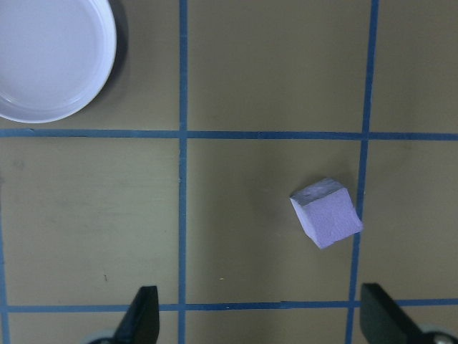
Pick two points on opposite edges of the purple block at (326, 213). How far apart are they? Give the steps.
Real size: about 8.1 cm
Opposite edges: (313, 183), (339, 240)
Size in the image = sqrt((339 - 313)^2 + (240 - 183)^2) = 63 px
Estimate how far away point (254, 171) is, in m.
0.436
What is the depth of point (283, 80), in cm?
42.3
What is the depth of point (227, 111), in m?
0.424
